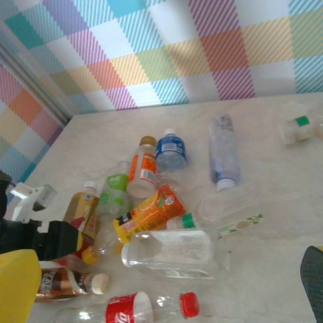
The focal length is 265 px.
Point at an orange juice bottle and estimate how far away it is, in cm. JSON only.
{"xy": [152, 211], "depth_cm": 46.0}
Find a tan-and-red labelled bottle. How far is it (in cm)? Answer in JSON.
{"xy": [82, 211], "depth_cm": 53.2}
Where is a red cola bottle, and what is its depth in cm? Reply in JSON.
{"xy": [132, 309], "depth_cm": 35.9}
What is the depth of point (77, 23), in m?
0.639
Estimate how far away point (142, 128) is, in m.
0.726
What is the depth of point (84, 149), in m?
0.783
